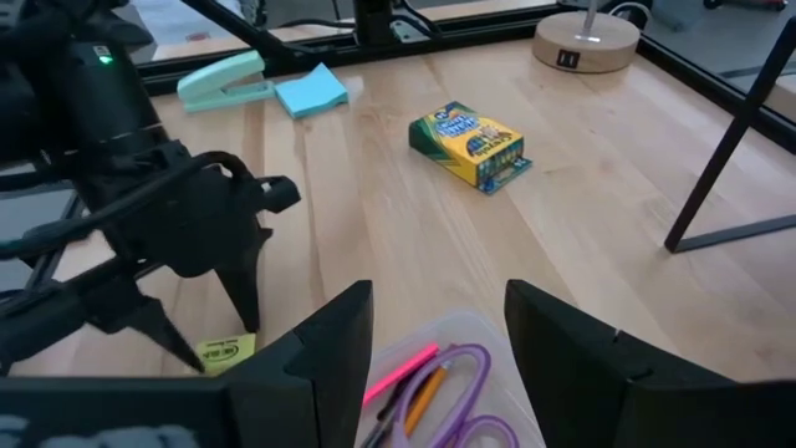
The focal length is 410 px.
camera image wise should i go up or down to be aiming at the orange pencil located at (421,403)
Camera frame says down.
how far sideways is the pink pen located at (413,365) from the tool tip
Maybe 0.2 cm left.
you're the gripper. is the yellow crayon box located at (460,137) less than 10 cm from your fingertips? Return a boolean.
False
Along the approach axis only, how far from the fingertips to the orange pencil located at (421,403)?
The orange pencil located at (421,403) is 10.1 cm ahead.
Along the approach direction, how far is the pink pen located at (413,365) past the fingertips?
Estimated 11.9 cm.
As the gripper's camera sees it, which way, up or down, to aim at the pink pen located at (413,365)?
It's down.
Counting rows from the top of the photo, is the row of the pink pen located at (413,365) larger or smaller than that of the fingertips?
The row number is larger for the pink pen located at (413,365).
